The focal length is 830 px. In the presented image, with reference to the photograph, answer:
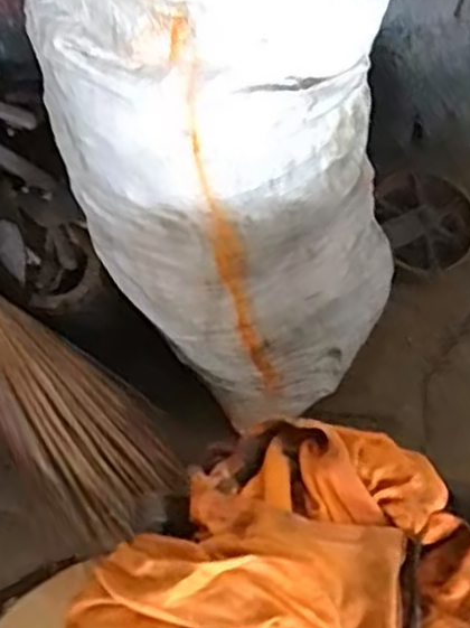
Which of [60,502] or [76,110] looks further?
[60,502]

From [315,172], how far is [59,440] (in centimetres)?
59.3

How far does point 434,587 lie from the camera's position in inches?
24.15

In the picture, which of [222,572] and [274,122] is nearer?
[222,572]

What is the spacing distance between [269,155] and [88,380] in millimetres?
516

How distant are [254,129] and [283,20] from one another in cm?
14.1

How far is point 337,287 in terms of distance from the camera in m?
1.253

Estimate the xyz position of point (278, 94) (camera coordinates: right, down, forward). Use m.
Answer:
(0.044, -0.226, 0.843)

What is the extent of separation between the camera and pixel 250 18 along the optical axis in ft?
2.436

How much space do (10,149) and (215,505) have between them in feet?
2.600

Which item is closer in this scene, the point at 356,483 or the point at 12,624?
the point at 356,483

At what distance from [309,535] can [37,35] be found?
2.058 feet

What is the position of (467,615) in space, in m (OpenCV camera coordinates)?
(0.163, 0.210, 0.592)

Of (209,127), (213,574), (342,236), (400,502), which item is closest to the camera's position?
(213,574)

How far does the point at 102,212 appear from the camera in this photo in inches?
41.49

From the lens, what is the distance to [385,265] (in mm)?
1350

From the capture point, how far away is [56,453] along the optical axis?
1.290 metres

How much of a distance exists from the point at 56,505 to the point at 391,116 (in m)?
0.930

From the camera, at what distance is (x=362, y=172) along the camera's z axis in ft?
3.655

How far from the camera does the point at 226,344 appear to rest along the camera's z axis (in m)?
1.263

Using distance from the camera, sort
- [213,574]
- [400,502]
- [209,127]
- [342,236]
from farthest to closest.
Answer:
[342,236], [209,127], [400,502], [213,574]

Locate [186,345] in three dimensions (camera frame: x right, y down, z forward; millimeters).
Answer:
(-72, 46, 1264)

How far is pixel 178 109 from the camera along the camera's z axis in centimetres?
84.1
